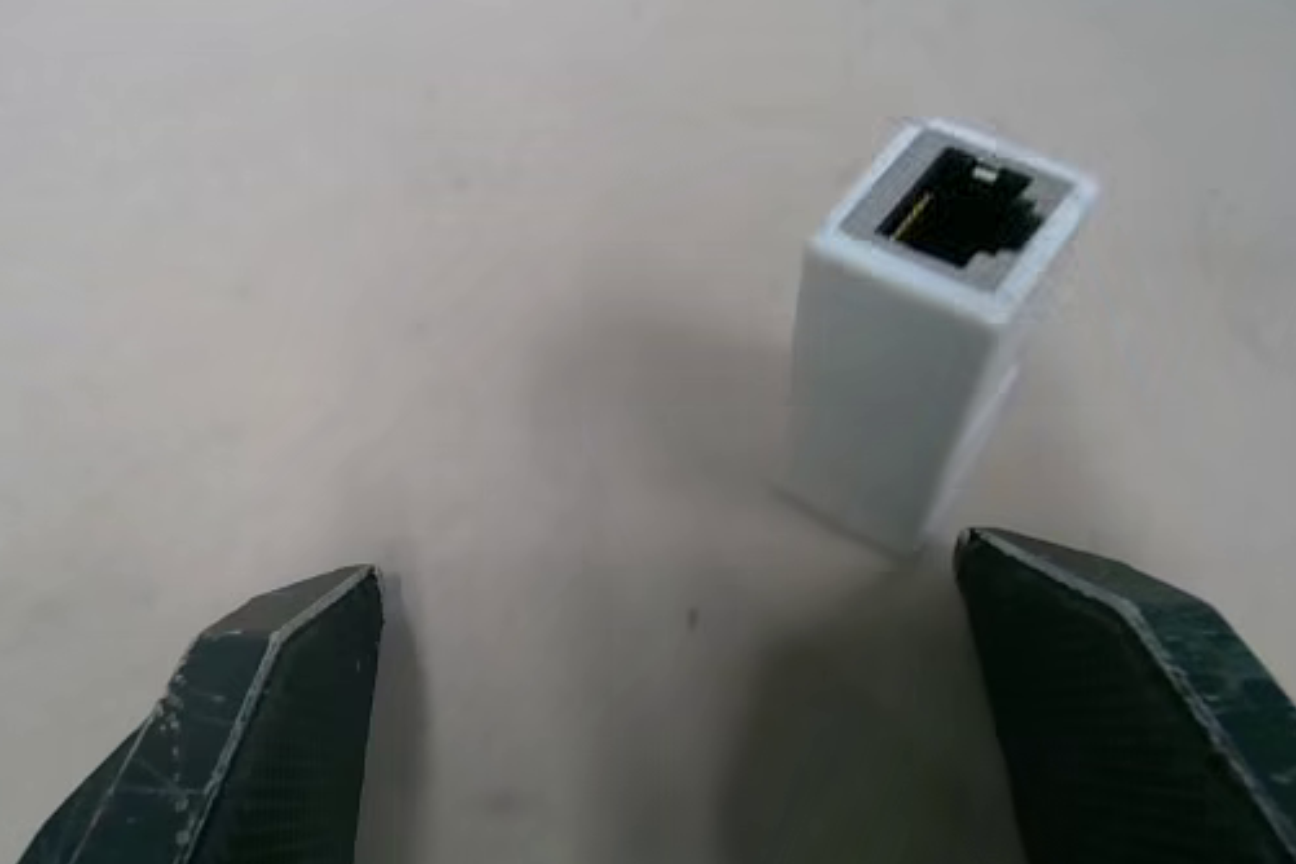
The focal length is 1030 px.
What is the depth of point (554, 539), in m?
0.109
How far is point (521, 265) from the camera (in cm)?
12.8
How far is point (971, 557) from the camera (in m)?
0.097
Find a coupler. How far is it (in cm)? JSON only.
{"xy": [929, 340], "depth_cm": 8.3}
